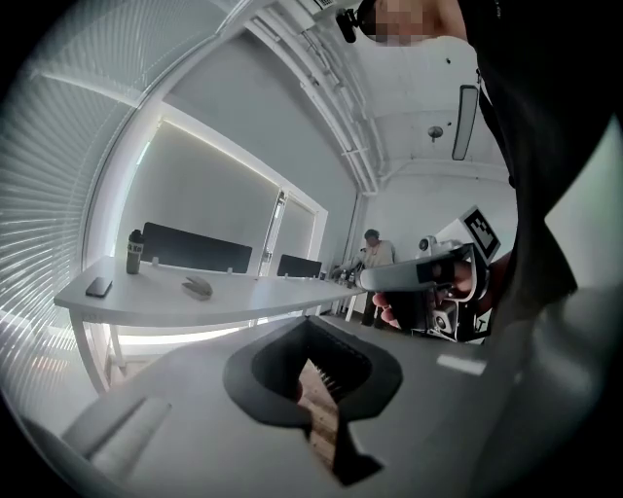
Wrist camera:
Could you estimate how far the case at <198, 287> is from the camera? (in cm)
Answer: 53.0 centimetres
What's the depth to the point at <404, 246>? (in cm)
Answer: 275.4 centimetres
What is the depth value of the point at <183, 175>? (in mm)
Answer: 805 millimetres
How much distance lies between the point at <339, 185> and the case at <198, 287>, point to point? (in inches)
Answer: 99.7 inches
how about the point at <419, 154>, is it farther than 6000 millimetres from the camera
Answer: no
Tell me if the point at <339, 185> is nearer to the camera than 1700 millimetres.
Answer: no
